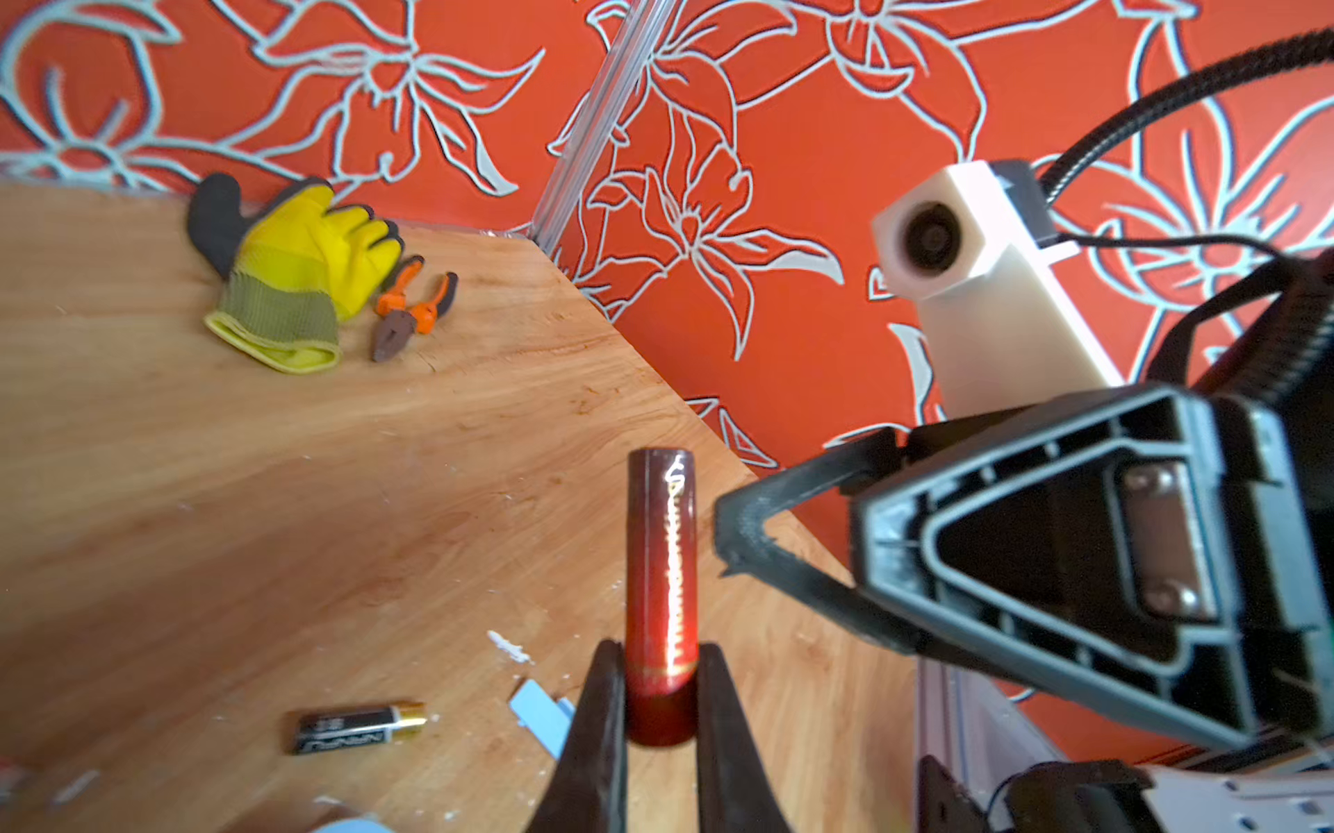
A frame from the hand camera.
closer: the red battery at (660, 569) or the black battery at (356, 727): The red battery
